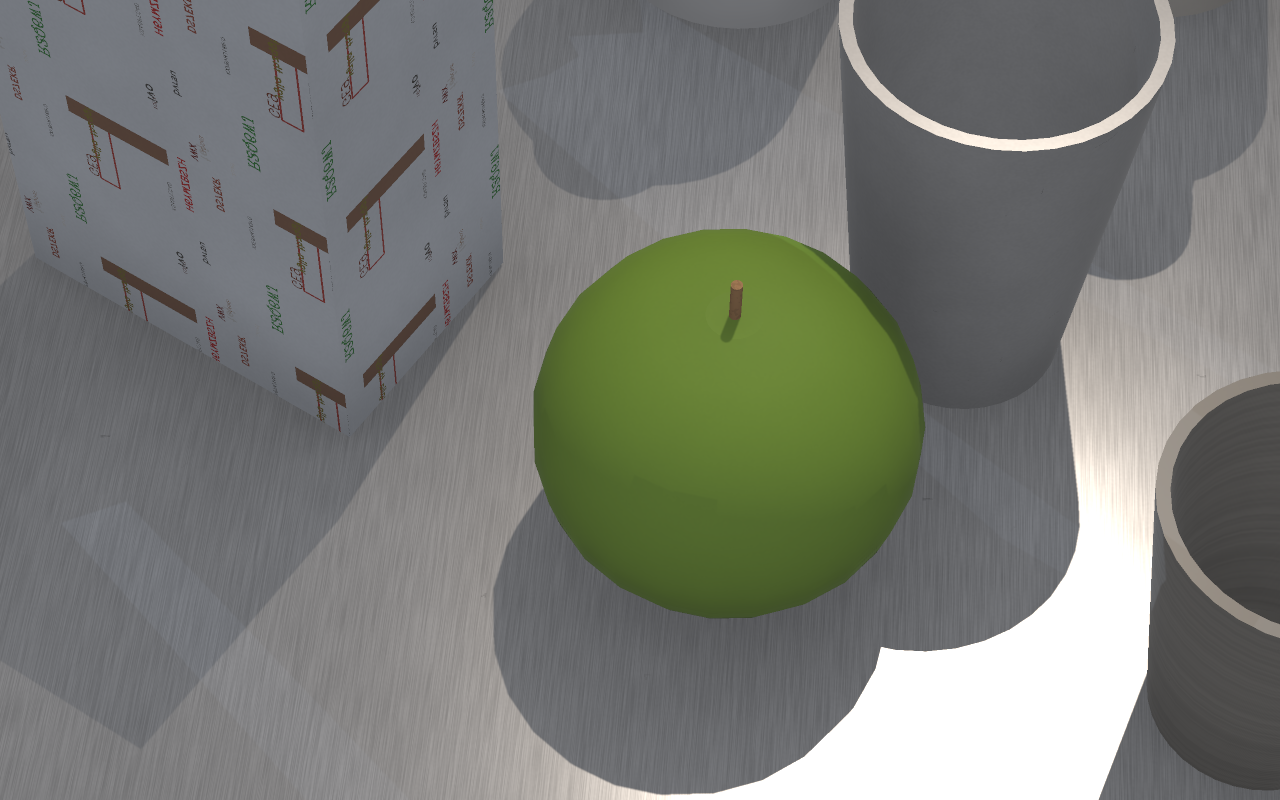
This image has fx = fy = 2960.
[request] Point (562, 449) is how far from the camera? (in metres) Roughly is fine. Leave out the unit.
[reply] 0.62
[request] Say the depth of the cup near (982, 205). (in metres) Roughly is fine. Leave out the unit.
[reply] 0.62
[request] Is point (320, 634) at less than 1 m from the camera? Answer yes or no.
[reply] yes
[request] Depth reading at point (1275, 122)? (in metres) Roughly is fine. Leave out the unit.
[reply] 0.74
